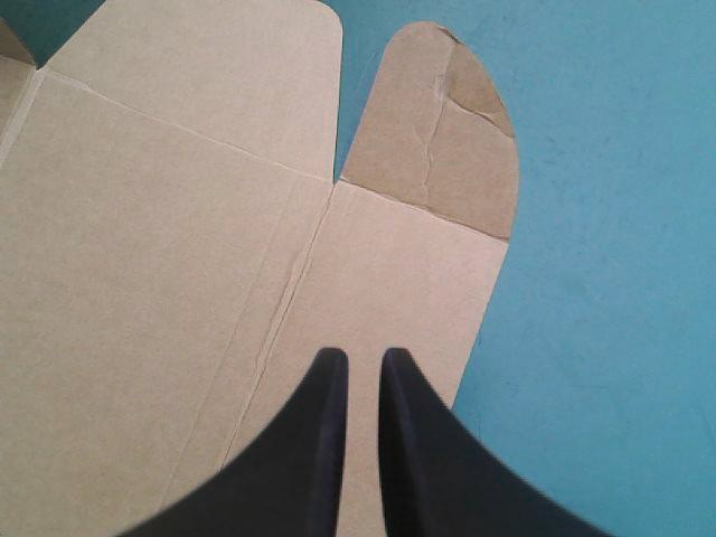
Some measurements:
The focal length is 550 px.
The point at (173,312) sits thirty centimetres from the camera.
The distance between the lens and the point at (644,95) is thirty centimetres.
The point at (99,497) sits twenty-eight centimetres from the camera.
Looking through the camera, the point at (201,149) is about thirty-one centimetres away.
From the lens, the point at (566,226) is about twenty-nine centimetres away.
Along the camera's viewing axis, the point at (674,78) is thirty centimetres out.
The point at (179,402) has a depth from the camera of twenty-nine centimetres.
